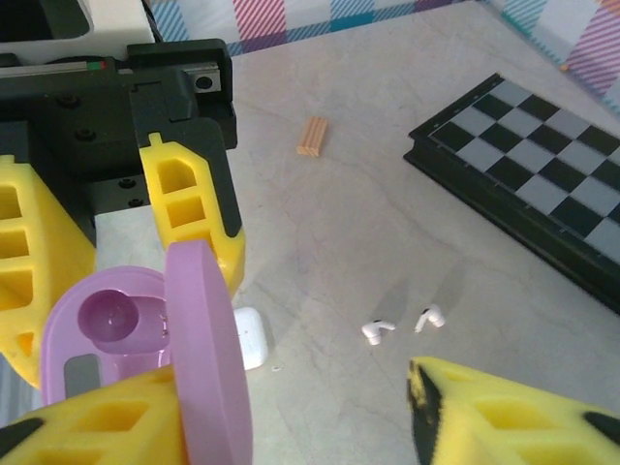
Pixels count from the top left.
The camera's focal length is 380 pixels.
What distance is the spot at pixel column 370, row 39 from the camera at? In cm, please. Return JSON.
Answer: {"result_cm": 65.1}
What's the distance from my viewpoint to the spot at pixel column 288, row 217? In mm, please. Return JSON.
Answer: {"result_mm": 457}
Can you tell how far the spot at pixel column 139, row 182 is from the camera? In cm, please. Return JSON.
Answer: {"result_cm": 15.7}
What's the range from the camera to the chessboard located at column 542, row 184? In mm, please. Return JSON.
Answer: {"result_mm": 414}
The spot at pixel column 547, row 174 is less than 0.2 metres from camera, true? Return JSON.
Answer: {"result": false}
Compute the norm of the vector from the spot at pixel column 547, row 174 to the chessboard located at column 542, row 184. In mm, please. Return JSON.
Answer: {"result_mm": 17}
